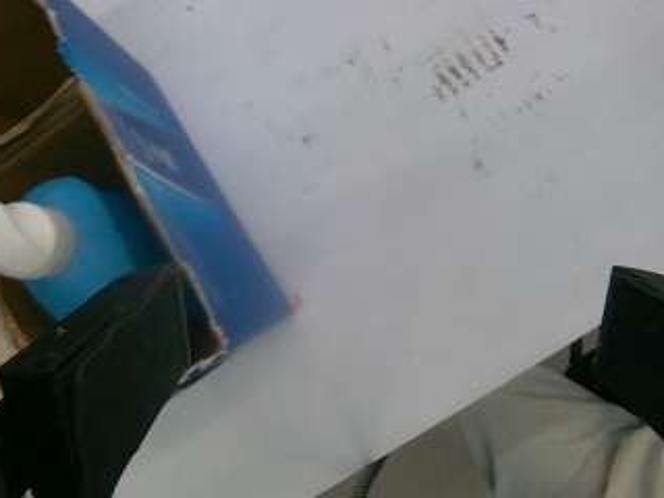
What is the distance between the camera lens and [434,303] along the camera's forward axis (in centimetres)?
36.8

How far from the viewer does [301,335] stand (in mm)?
376

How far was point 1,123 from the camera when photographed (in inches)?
12.79

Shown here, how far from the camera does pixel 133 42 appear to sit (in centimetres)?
39.7

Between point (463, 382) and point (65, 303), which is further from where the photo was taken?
point (463, 382)

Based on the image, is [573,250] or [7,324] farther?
[573,250]

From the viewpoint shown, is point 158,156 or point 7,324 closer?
point 7,324

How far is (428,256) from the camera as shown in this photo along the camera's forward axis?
369mm

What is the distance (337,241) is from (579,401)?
14.37 inches

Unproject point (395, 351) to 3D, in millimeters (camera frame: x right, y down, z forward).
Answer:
(52, 84, 369)

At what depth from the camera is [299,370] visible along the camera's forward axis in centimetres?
37.6

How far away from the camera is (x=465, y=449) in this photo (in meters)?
0.534

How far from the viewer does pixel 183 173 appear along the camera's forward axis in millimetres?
305

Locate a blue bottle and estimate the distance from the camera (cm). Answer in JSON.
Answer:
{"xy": [69, 243], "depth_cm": 20.5}

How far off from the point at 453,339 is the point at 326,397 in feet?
0.377

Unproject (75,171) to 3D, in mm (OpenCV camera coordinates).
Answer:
(-163, -50, 291)

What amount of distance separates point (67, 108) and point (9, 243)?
3.39 inches

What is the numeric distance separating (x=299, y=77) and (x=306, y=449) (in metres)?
0.312
